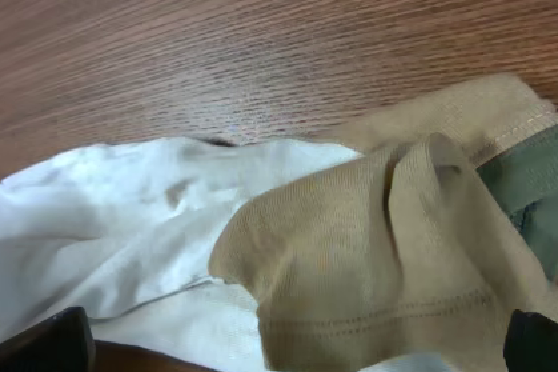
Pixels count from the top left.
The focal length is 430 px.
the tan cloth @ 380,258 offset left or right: right: 21mm
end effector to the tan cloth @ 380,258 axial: 33mm
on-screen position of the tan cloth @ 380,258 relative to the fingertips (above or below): above
